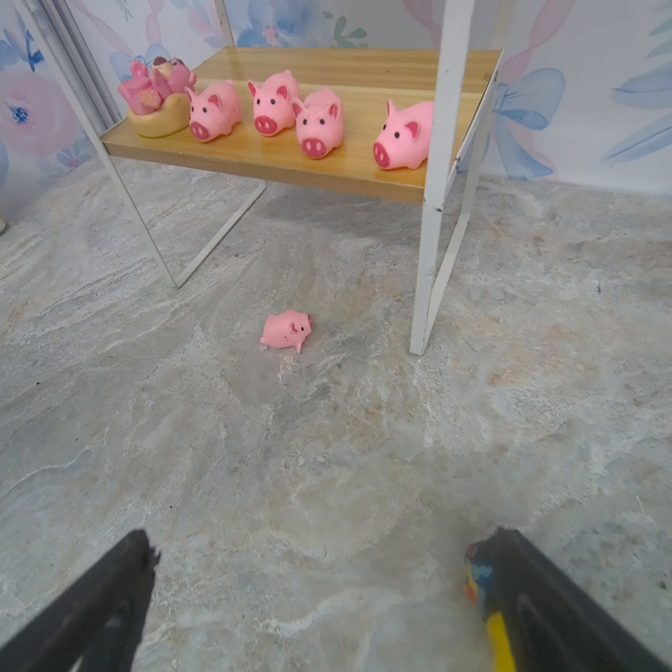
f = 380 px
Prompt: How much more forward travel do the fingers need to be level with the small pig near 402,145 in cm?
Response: 17.9 cm

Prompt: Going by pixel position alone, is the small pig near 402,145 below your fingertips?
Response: No

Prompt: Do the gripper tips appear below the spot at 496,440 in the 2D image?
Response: Yes

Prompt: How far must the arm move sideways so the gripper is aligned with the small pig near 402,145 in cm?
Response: Right by 4.1 cm

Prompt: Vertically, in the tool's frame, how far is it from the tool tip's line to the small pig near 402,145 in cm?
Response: Up by 8.3 cm

